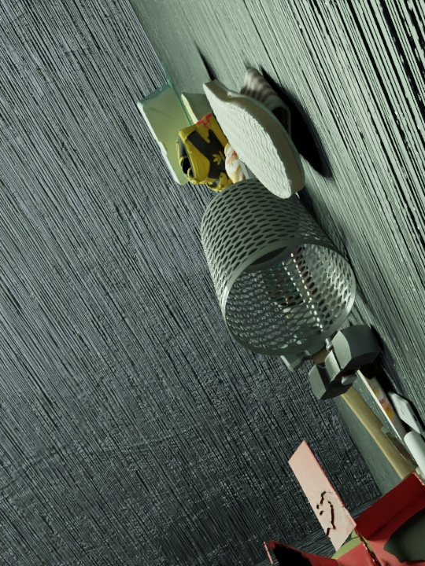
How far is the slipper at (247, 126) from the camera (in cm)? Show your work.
Edges: (245, 74), (302, 188)
Physical size parallel to the image plane ≈ 13.6 cm
Size in pixels = sqrt((302 - 245)^2 + (188 - 74)^2) = 127 px
Focal length ≈ 720 px
Depth = focal length * physical size / size in pixels = 720 * 13.6 / 127 = 77.1 cm
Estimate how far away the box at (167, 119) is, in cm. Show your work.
Edges: (163, 66), (184, 184)
Physical size parallel to the image plane ≈ 21.5 cm
Size in pixels = sqrt((184 - 163)^2 + (184 - 66)^2) = 120 px
Depth = focal length * physical size / size in pixels = 720 * 21.5 / 120 = 129.0 cm
